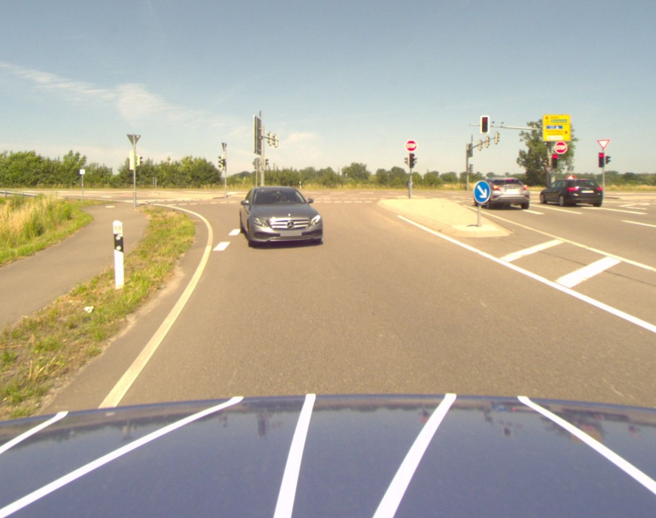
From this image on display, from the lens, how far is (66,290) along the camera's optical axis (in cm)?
759

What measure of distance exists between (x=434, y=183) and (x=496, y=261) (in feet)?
162

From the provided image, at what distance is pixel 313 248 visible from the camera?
10644mm

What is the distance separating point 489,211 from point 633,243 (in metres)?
9.35

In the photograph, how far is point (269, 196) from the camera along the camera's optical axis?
11.5m

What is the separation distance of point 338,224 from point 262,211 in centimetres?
557

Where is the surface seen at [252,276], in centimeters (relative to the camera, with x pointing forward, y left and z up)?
(771, 140, -30)

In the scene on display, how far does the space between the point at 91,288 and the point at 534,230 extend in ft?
38.8

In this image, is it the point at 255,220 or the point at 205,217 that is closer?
the point at 255,220

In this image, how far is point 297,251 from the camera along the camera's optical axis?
10123 millimetres

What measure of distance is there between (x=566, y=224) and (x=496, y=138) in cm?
3300

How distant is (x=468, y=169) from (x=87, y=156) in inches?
2207

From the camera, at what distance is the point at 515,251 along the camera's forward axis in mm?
9385

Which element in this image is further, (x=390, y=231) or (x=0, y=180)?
(x=0, y=180)

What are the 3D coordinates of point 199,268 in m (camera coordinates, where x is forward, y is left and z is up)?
(8.47, 2.63, -0.17)

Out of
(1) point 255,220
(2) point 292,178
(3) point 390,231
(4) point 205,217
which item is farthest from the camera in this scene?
(2) point 292,178

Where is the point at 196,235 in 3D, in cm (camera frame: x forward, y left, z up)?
(1342, 433, 79)

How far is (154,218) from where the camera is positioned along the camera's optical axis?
776 inches

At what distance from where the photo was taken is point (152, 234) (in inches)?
579

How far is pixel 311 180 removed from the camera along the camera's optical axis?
56.3m

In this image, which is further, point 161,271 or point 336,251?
point 336,251

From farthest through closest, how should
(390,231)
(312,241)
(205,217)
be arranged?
(205,217), (390,231), (312,241)

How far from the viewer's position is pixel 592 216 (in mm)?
16719
